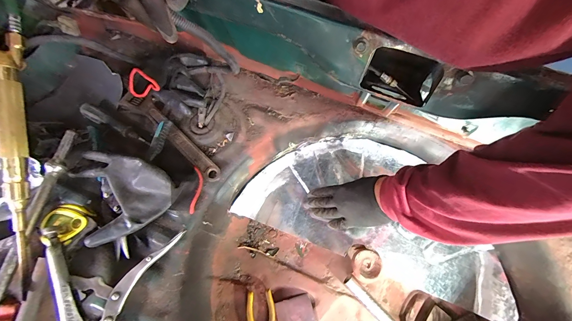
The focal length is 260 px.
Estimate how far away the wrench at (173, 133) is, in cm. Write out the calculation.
Edges: (126, 93), (220, 174)
Actual size across the line of sight: about 22.7 cm
Size in pixels = sqrt((220 - 126)^2 + (174 - 93)^2) = 124 px
Distance from the camera = focal length * actual size / size in pixels = 260 * 22.7 / 124 = 47.6 cm
